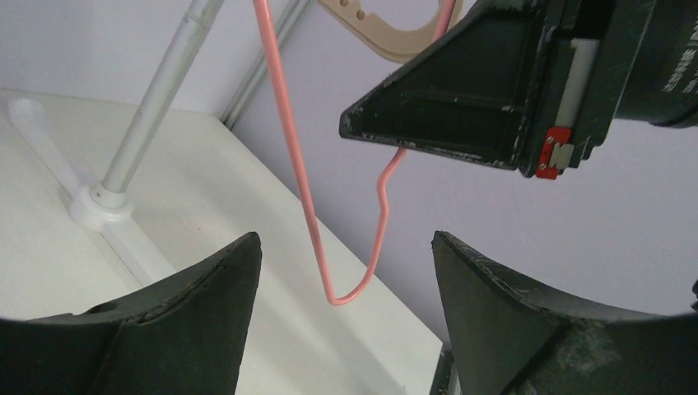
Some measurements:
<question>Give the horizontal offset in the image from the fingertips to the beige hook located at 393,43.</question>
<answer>Measured left/right from the fingertips, the beige hook located at 393,43 sits 3.2 cm right.</answer>
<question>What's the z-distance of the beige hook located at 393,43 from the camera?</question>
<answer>Seen from the camera, the beige hook located at 393,43 lies at a depth of 24.7 cm.</answer>
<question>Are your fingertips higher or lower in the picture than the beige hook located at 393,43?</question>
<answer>In the picture, the fingertips appear lower than the beige hook located at 393,43.</answer>
